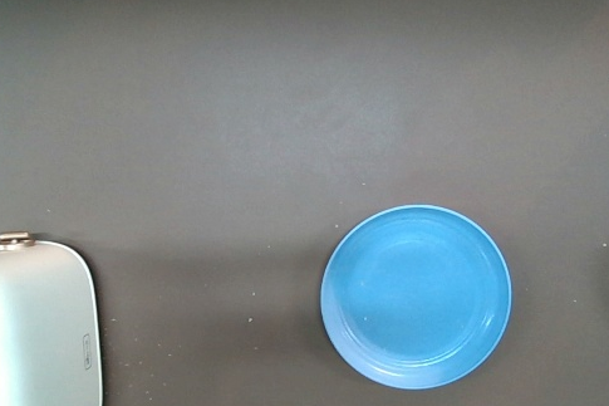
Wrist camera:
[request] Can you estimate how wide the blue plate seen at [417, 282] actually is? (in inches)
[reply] 7.7 inches
